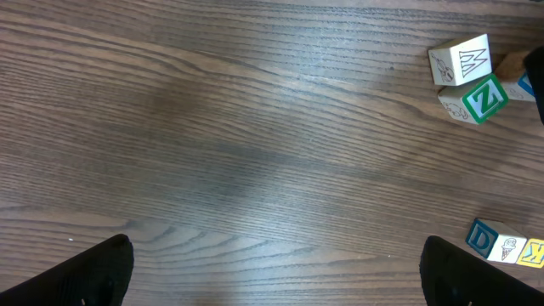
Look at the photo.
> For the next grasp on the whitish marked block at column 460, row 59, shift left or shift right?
right
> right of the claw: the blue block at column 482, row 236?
yep
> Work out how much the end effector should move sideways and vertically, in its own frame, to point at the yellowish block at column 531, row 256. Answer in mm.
250 millimetres right and 133 millimetres down
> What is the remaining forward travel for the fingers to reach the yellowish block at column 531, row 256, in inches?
4.9 inches
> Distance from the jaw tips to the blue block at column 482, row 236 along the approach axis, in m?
0.138 metres
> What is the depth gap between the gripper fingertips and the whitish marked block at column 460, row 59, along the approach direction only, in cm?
14.7 centimetres
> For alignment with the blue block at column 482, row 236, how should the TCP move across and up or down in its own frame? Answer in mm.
209 millimetres right and 122 millimetres down
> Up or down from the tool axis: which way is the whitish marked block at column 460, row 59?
up
